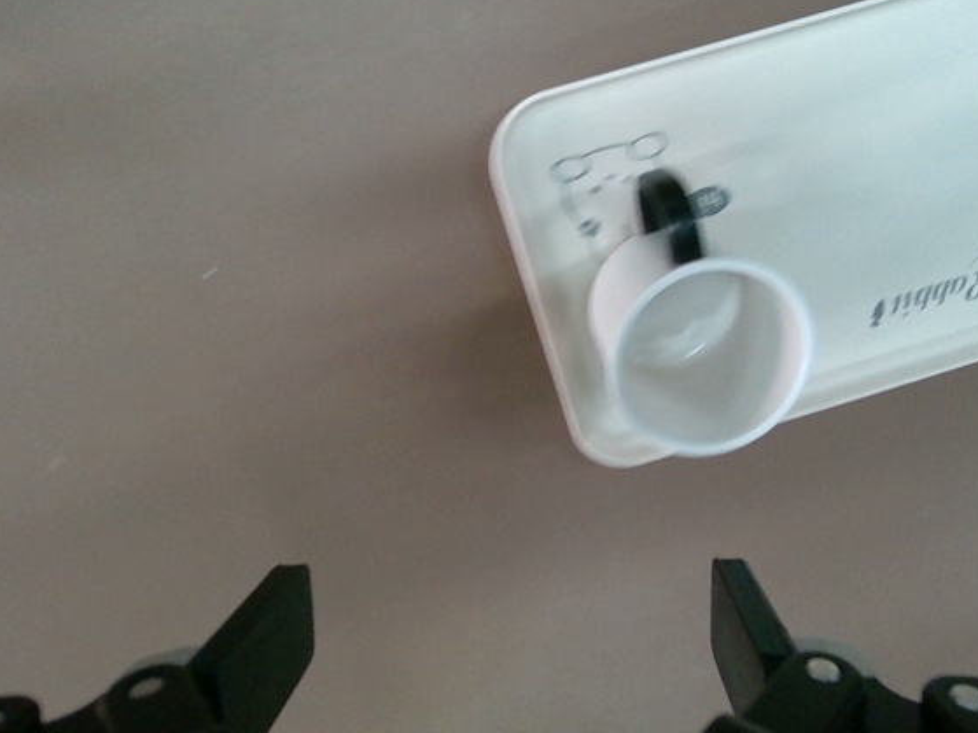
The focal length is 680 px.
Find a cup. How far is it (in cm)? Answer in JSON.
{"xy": [702, 338], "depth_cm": 39.3}
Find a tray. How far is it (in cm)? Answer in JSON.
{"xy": [873, 147], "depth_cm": 36.5}
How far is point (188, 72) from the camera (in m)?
0.313
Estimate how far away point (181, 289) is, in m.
0.347
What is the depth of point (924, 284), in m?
0.398
